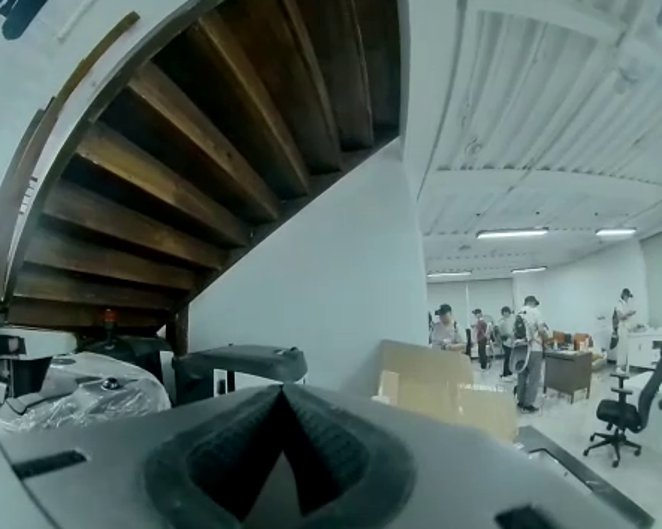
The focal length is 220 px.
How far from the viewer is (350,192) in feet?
4.967

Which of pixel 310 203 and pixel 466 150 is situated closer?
pixel 310 203

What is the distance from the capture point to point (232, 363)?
0.905m

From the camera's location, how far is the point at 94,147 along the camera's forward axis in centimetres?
44.1

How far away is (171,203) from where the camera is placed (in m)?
0.807

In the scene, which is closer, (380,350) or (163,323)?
(380,350)

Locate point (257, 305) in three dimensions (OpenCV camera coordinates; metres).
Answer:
(-0.497, 0.283, 1.465)

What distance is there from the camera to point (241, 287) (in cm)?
149.7

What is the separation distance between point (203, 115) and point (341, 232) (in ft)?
3.348

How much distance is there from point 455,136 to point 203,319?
7.952ft

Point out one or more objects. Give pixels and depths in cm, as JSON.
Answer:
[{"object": "wooden stair underside", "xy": [193, 136], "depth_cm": 67.2}]

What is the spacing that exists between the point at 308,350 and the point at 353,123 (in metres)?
1.422

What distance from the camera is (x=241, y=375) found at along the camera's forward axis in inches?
34.32

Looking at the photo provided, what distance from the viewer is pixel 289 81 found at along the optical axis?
0.795 metres

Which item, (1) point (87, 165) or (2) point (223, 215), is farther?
(2) point (223, 215)

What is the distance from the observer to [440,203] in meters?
2.701

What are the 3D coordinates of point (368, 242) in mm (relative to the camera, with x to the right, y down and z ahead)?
(241, -139, 1467)

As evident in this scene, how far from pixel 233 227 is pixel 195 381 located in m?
0.918
